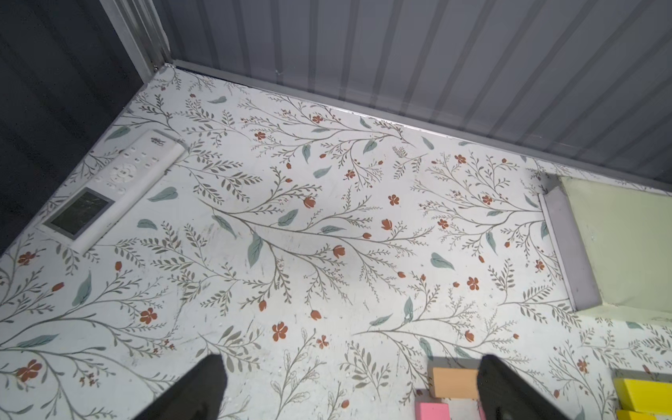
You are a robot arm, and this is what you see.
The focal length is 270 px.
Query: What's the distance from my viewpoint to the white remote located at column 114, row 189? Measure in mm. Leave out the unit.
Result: 314
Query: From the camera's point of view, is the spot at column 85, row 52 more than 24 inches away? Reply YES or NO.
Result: NO.
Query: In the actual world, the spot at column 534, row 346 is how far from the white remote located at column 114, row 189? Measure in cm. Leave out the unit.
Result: 50.5
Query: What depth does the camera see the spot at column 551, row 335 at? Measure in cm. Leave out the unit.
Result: 29.8
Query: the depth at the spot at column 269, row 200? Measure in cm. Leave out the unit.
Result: 34.7
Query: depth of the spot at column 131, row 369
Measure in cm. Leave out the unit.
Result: 24.8
